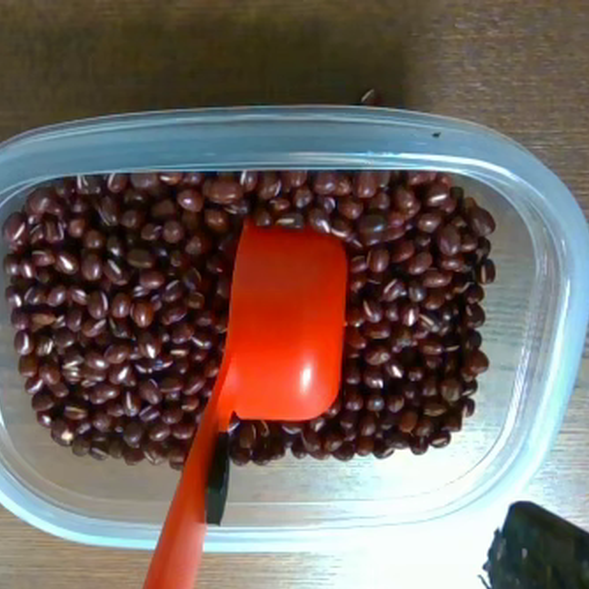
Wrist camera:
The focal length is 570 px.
### How much lateral travel brings the tool tip in line with the bowl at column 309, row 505? Use a full sentence.
The left/right gap between the gripper fingers and the bowl measures 24 millimeters right.

### Along the gripper's pointing direction, how far is the fingertip plane from the bowl? Use a full sentence.
Looking down the gripper's axis, the fingertips are behind the bowl by 62 millimeters.

